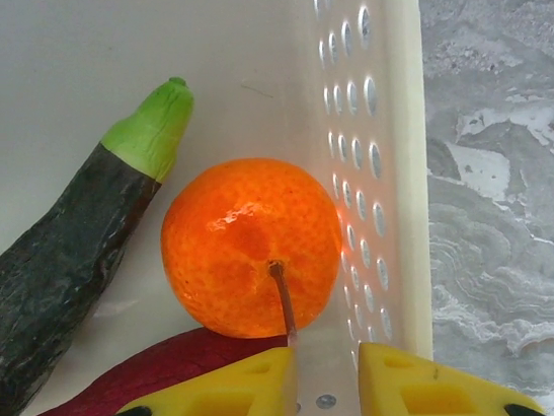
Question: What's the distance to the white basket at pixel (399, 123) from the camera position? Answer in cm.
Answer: 7.9 centimeters

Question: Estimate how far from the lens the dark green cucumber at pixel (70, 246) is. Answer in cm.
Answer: 11.9 centimeters

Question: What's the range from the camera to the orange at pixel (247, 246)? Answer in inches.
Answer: 4.6 inches

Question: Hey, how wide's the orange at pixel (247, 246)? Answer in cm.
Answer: 5.7 centimeters

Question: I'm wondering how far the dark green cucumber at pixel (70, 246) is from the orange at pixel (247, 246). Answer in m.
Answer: 0.054 meters

